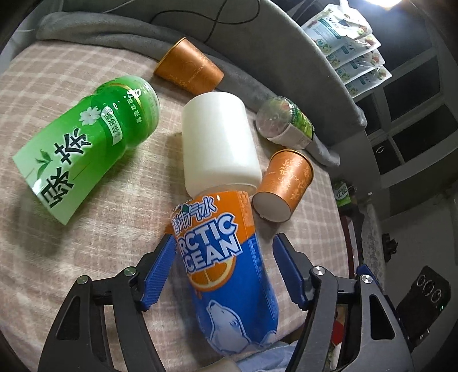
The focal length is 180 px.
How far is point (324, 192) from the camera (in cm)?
41.7
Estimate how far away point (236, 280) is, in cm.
9.8
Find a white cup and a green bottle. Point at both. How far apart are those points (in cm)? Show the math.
White cup: pixel (220, 158), depth: about 13.5 cm
Green bottle: pixel (80, 156), depth: about 7.3 cm
Difference across the image: about 7.8 cm
Depth difference = 13.5 - 7.3 = 6.2 cm
Total distance = sqrt(difference across the image^2 + depth difference^2) = sqrt(7.8^2 + 6.2^2) = 10.0 cm
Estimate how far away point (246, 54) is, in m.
0.254
